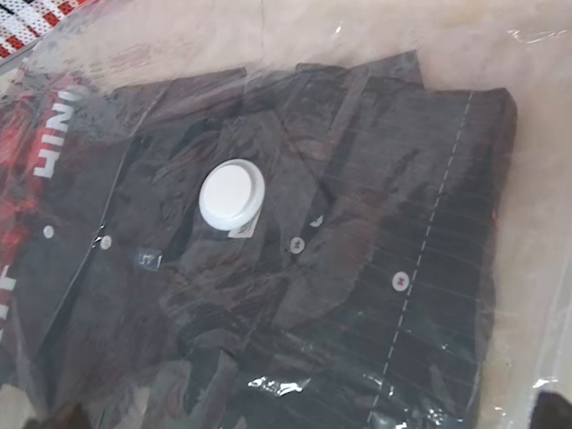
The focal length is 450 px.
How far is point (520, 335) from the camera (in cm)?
26.7
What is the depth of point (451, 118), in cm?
30.8
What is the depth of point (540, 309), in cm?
26.7
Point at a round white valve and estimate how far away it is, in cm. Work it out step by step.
Pixel: (231, 194)
Endpoints: (231, 160), (231, 231)
Apparent size = 231 - 160 = 71 px
Actual size: about 5.8 cm
Distance = focal length * actual size / apparent size = 450 * 5.8 / 71 = 36.8 cm
